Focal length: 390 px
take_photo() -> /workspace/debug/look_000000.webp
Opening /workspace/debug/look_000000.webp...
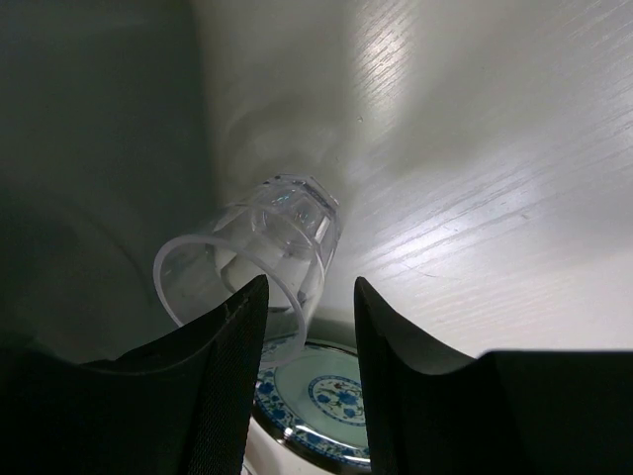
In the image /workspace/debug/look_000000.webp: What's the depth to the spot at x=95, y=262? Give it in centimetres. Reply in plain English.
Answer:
27.8 cm from the camera.
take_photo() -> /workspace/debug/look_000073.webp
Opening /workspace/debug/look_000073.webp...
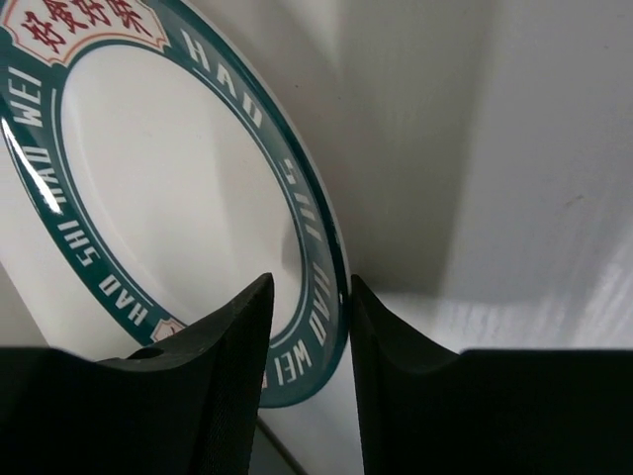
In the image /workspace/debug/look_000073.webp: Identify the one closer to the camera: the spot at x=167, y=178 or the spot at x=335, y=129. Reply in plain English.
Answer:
The spot at x=335, y=129, by the look of it.
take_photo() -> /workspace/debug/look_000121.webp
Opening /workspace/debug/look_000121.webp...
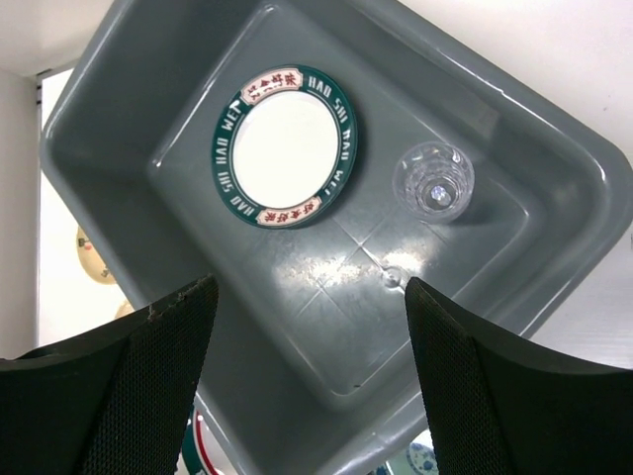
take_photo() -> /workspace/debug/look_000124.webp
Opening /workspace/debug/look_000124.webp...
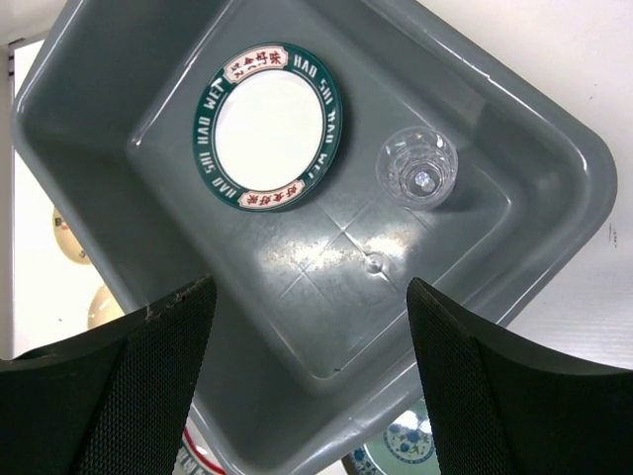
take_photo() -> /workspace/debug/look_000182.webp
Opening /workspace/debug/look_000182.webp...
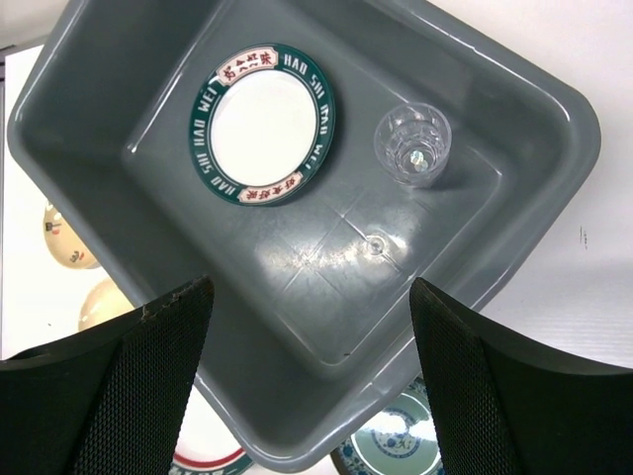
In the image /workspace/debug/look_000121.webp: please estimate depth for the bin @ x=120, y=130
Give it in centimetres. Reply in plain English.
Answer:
The depth is 51.2 cm.
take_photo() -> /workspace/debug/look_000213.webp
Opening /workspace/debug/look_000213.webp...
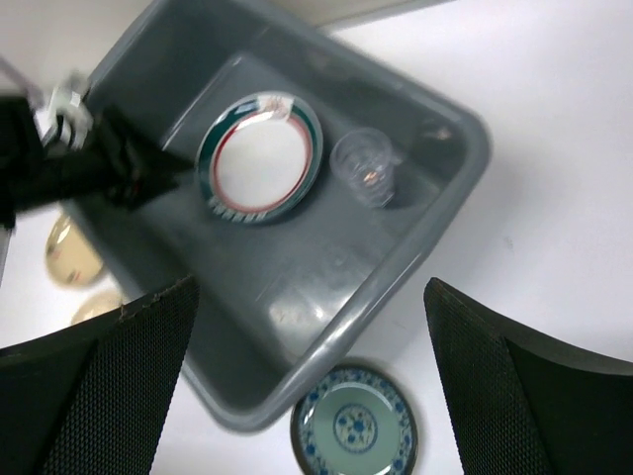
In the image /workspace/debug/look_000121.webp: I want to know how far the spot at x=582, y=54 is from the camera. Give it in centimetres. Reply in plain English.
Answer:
36.7 cm, roughly.
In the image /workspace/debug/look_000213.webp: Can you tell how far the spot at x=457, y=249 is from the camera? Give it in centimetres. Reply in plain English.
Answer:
That's 46.8 cm.
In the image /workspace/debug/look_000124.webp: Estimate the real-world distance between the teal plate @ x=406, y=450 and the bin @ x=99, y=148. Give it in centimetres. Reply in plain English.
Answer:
52.8 cm or so.
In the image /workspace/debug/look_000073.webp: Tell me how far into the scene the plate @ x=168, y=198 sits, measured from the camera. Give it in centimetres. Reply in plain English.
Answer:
The depth is 17.9 cm.
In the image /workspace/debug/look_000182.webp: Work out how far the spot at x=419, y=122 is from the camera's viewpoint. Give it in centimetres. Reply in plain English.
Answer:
Its depth is about 34.0 cm.
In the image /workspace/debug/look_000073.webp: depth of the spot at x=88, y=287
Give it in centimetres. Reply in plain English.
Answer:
It's roughly 23.3 cm from the lens.
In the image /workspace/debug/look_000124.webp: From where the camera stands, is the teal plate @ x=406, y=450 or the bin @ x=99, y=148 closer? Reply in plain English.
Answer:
The closer one is the teal plate.
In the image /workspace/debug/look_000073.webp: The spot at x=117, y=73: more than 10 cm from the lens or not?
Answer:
yes
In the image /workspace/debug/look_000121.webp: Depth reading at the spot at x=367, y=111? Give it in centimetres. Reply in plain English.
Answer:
Maybe 44.9 cm.
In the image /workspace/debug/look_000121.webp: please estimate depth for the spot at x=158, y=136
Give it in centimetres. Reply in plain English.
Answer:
About 55.5 cm.
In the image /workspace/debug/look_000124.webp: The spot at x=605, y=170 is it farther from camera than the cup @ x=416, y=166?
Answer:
no
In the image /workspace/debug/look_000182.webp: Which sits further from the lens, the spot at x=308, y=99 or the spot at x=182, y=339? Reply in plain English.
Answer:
The spot at x=308, y=99 is deeper.
